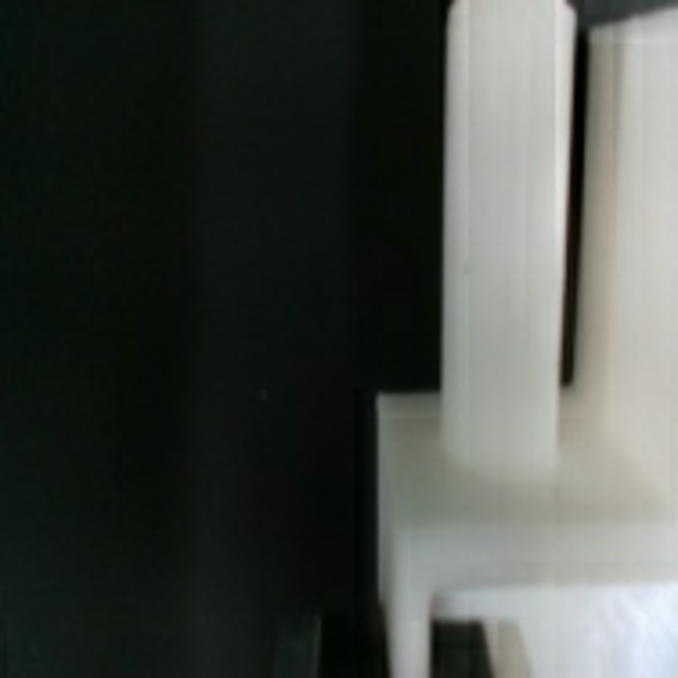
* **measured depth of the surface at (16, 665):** 9.7cm
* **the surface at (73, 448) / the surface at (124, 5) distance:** 4.0cm
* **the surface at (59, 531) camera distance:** 9.5cm
